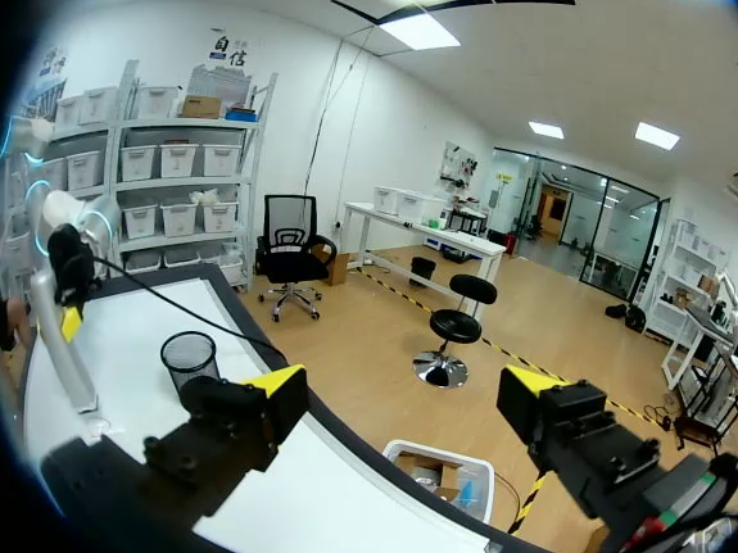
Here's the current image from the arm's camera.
<question>Tell me how far into the scene the point at x=303, y=136 sits, measured from the camera.</question>
<answer>2.44 meters.</answer>
<question>I'd like to know which is nearer the camera: the point at x=446, y=130 or the point at x=425, y=73.</question>
<answer>The point at x=425, y=73.</answer>
<question>Measure how much further back the point at x=544, y=187 is relative to the point at x=447, y=306.</question>
<answer>2.13 meters.</answer>
<question>For the log: distance between the point at x=303, y=136 and the point at x=365, y=136?</question>
<answer>0.84 meters.</answer>
<question>Camera-to-point at x=257, y=117 range?</question>
<answer>1.84 meters.</answer>
<question>Work out how far the point at x=365, y=136 is from the camera's viewpoint.</question>
<answer>2.94 meters.</answer>
<question>How far from the point at x=447, y=306 is the point at x=446, y=130?</question>
<answer>3.06 meters.</answer>
<question>Estimate, in the real 3D scene, the distance from the point at x=257, y=117 to the point at x=425, y=73.</question>
<answer>2.48 meters.</answer>
